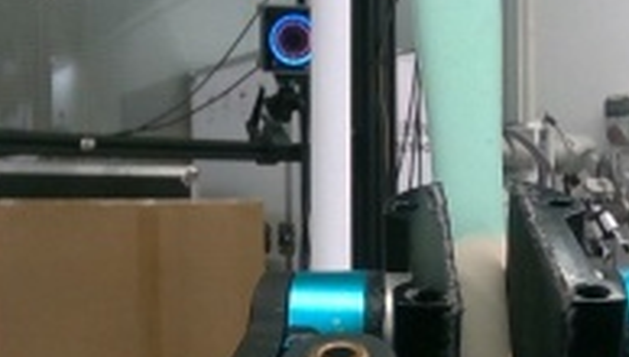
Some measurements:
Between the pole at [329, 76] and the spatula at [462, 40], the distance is 0.2 m.
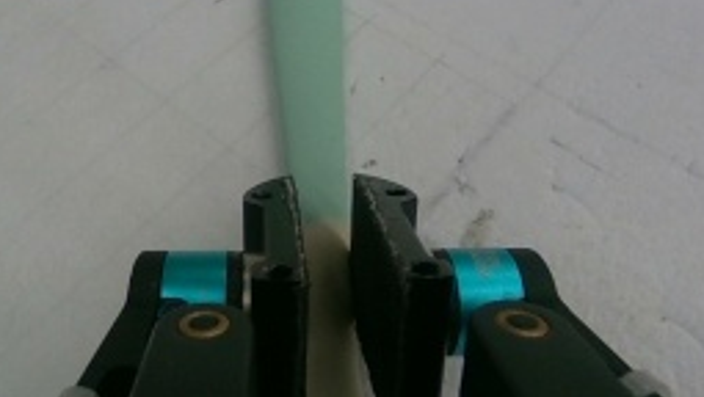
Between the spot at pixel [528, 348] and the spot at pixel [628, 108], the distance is 0.1 m.
